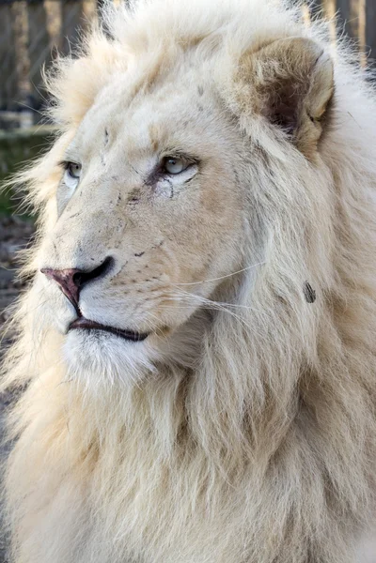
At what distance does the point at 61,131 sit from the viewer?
2637 millimetres

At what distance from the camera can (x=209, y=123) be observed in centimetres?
205

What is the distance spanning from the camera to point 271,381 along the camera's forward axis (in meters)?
2.00

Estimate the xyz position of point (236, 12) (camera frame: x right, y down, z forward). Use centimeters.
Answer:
(13, -71, 226)

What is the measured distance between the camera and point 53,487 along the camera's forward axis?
2.32m

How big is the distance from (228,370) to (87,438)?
1.49ft

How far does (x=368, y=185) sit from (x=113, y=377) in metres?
0.82

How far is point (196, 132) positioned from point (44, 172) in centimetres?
65

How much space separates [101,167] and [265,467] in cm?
82

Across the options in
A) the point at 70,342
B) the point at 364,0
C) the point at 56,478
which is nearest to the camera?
the point at 70,342

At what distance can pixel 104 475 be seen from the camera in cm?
217

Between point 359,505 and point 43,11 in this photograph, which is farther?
point 43,11

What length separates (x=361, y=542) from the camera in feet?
6.61

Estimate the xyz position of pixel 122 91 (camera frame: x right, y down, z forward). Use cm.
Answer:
(-17, -49, 221)

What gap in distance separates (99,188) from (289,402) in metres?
0.68

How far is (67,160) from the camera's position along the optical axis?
7.52ft

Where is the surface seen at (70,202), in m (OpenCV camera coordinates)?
(-0.28, -0.19, 2.05)

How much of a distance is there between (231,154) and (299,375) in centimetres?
55

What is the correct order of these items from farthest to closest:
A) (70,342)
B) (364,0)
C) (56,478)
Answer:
1. (364,0)
2. (56,478)
3. (70,342)

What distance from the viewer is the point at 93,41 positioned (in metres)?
2.51

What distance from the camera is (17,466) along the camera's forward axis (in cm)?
242

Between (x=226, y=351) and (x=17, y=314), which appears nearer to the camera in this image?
(x=226, y=351)

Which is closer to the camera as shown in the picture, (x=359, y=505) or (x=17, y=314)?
(x=359, y=505)
